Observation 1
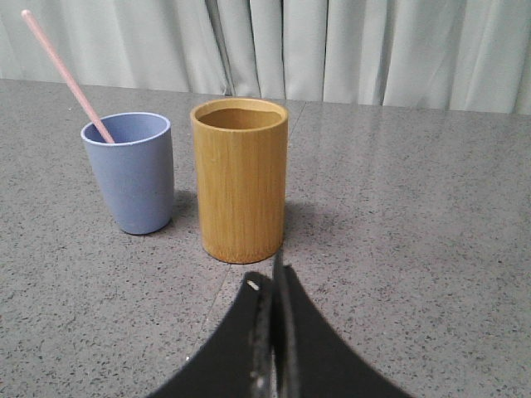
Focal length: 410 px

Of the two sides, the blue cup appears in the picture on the left.
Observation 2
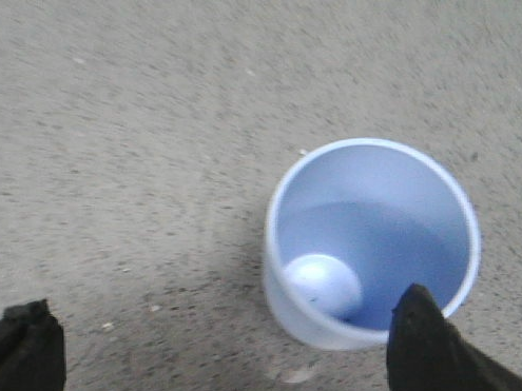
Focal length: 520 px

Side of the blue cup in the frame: right.
